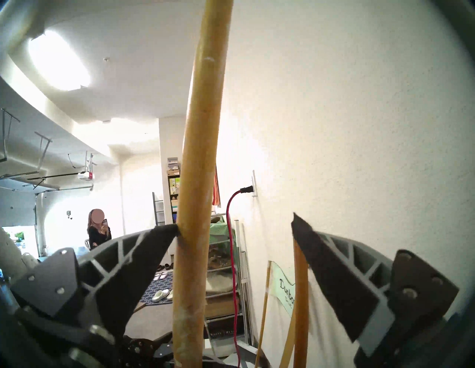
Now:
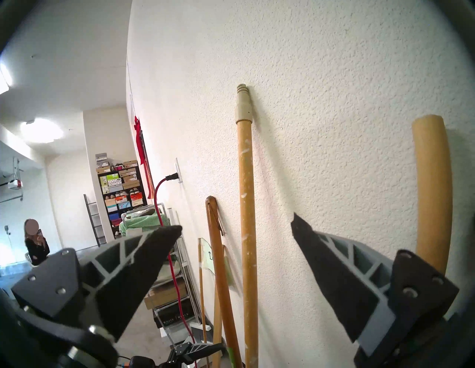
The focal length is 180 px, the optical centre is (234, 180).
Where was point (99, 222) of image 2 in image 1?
[163, 219]
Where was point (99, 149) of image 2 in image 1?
[171, 153]
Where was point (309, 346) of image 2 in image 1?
out of view
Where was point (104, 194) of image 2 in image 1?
[171, 195]
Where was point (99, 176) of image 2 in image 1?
[169, 177]
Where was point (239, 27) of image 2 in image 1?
[368, 25]
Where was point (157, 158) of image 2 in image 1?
[228, 167]
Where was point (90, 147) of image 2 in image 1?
[163, 151]
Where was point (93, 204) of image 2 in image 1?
[159, 202]
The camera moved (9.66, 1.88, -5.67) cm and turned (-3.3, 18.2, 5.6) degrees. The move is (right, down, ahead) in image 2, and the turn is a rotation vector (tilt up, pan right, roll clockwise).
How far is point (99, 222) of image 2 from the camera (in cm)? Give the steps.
Same point in image 1: (163, 219)
Lens distortion: too large to triangulate
Depth by eye: about 454.5 cm
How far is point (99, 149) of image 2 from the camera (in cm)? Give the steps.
Same point in image 1: (171, 153)
Lens distortion: too large to triangulate
Depth by eye: about 317.5 cm
